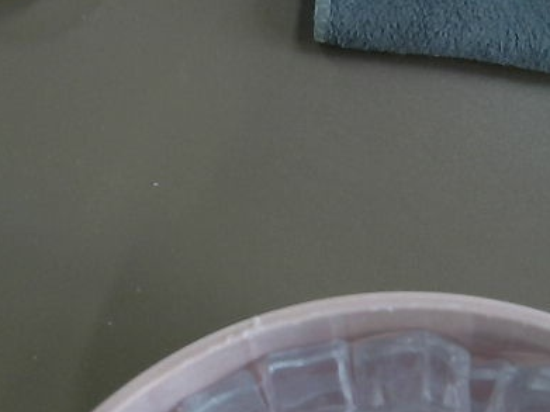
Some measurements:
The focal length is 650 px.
The z-distance from the camera to the spot at pixel (511, 139) is 24.4 cm.
The z-distance from the camera to the spot at pixel (300, 111) is 24.9 cm.
The z-distance from the camera to the spot at pixel (533, 142) is 24.4 cm.
The z-distance from the camera to the spot at pixel (266, 394) is 18.1 cm.
The z-distance from the camera to the spot at pixel (215, 138) is 24.9 cm.
The z-distance from the camera to the spot at pixel (86, 227) is 24.5 cm.
The distance between the lens and the spot at pixel (426, 92) is 24.9 cm.
